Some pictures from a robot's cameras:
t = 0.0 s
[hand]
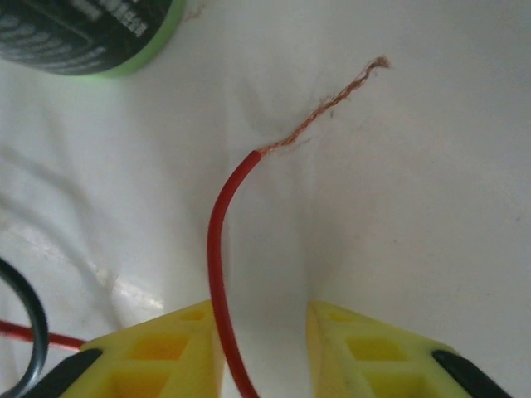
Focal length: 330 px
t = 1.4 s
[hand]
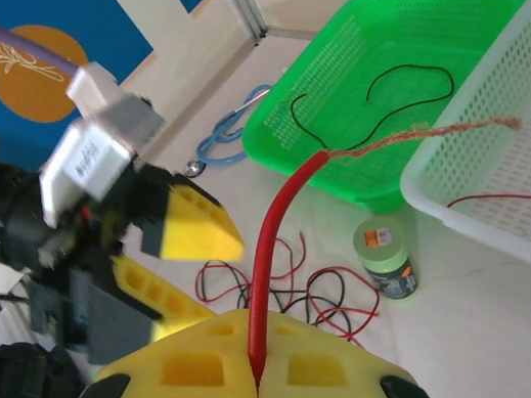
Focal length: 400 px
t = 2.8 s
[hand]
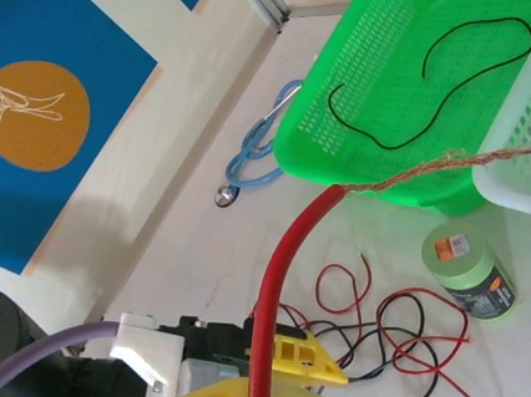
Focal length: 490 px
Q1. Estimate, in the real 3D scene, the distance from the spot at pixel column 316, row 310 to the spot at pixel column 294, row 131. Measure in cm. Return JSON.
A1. {"estimate_cm": 21.3}

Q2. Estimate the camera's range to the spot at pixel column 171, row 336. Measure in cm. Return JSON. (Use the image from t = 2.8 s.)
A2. {"estimate_cm": 20.5}

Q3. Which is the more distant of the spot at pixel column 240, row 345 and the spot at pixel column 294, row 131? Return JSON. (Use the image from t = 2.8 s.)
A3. {"estimate": "spot at pixel column 294, row 131"}

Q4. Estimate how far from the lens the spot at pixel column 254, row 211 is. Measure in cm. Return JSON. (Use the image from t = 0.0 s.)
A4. {"estimate_cm": 9.2}

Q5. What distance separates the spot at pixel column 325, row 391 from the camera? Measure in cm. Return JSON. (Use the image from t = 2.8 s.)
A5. {"estimate_cm": 49.3}

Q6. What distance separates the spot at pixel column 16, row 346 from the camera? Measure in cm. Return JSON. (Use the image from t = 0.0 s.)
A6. {"estimate_cm": 9.8}

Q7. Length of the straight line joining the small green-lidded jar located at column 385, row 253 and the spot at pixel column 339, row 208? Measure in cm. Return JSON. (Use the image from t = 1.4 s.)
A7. {"estimate_cm": 17.9}

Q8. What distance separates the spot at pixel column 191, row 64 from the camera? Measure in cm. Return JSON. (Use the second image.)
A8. {"estimate_cm": 86.1}

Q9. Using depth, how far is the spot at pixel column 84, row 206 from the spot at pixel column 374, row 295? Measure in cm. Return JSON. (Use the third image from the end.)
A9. {"estimate_cm": 8.8}

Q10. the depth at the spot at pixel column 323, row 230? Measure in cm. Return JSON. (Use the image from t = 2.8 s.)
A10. {"estimate_cm": 60.5}

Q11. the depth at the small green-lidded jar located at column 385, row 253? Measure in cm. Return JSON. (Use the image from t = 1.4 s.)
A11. {"estimate_cm": 38.0}

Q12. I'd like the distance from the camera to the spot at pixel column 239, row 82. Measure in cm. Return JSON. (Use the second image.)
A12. {"estimate_cm": 82.6}

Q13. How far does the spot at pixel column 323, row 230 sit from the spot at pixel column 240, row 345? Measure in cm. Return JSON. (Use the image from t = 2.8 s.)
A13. {"estimate_cm": 36.2}

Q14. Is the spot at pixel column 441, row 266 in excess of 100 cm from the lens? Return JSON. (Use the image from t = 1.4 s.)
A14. {"estimate": false}

